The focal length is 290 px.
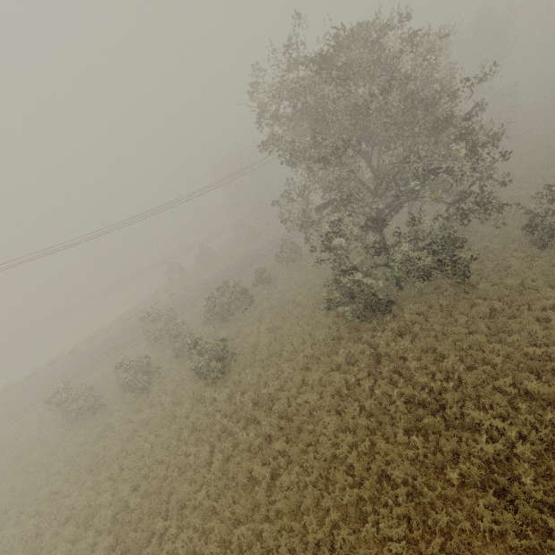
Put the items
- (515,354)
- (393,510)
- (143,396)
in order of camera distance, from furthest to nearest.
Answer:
1. (143,396)
2. (515,354)
3. (393,510)

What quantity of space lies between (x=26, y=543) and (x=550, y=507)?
63.7 ft

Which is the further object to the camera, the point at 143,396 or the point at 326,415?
the point at 143,396

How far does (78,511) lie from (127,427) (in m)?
4.34

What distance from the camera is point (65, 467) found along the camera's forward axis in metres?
16.0

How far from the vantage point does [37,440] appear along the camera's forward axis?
19.4 meters

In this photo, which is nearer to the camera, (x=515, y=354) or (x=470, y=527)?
(x=470, y=527)

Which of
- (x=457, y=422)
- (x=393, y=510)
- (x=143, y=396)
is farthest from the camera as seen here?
(x=143, y=396)

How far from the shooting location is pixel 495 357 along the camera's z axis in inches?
465

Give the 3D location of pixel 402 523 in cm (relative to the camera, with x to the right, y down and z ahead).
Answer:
(364, 713, 826)

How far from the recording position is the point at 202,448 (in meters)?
13.5

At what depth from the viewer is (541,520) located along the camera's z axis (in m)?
7.35

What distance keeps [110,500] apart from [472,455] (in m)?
15.0

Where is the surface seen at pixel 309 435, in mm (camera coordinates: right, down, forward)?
(1304, 6504, 11729)

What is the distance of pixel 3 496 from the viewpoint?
1583 cm

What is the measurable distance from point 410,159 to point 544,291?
919 cm

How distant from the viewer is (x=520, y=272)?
16207 millimetres

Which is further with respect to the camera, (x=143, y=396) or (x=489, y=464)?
(x=143, y=396)

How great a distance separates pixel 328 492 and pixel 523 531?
538 centimetres

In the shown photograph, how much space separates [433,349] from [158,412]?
51.9 ft
